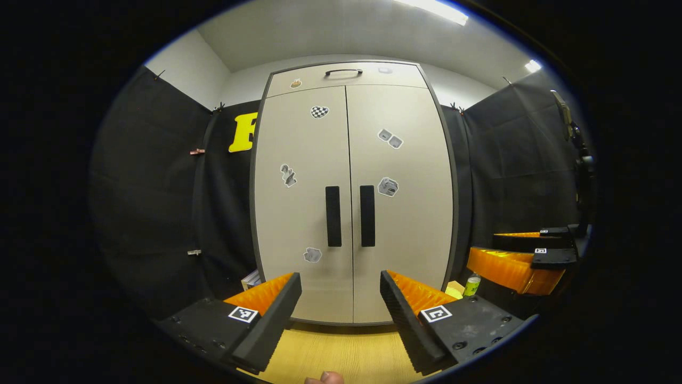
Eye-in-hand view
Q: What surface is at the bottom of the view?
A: A light wood-look surface
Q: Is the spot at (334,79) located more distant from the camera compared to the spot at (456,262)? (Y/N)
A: N.
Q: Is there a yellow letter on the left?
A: Yes, a yellow letter hangs on the dark cloth at the left.
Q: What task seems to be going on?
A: Probably opening the cabinet doors
